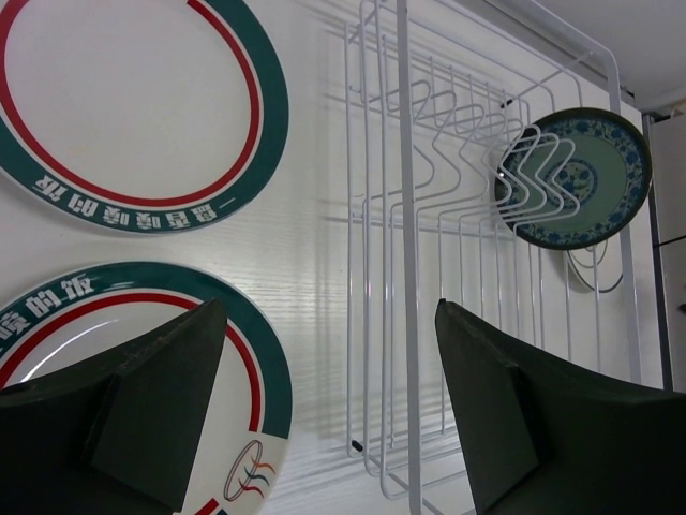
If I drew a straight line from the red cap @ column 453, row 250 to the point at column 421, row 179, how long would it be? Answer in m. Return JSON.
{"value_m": null}
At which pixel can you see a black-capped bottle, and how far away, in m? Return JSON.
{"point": null, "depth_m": null}
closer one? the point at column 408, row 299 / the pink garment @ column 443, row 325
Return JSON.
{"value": null}
Camera distance of the point at column 287, row 428? Answer in m. Return JSON.
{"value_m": 0.299}
